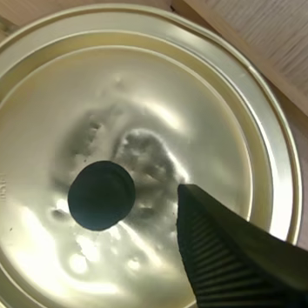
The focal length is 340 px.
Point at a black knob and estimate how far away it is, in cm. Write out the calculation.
Position in the image: (101, 195)
Edge pixels: (78, 173), (123, 218)
Size in pixels = √((123 - 78)² + (218 - 173)²) = 64 px
True size ≈ 2.5 cm
Depth = focal length · true size / size in pixels = 340 · 2.5 / 64 = 13.3 cm
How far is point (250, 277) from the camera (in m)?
0.064
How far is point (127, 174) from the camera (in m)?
0.151
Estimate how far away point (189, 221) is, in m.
0.106
